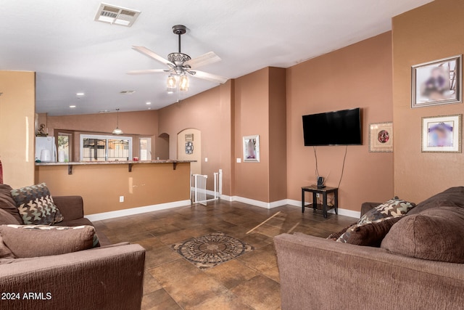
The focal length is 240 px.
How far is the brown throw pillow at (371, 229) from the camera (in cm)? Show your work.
Endpoints: (336, 240), (404, 216)
Actual size ~ 37.9 cm
Size in the image = sqrt((404 - 336)**2 + (240 - 216)**2) = 72 px
Distance = focal length * actual size / size in the image = 240 * 37.9 / 72 = 126.3 cm
